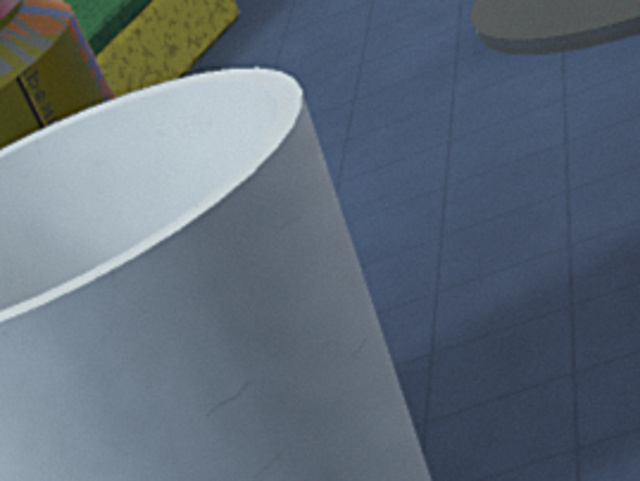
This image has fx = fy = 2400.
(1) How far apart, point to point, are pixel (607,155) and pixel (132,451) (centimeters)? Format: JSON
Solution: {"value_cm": 23.1}
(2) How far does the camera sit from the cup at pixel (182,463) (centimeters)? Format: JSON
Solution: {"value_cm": 25.9}
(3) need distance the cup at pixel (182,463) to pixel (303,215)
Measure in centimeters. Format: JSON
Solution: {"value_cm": 3.0}
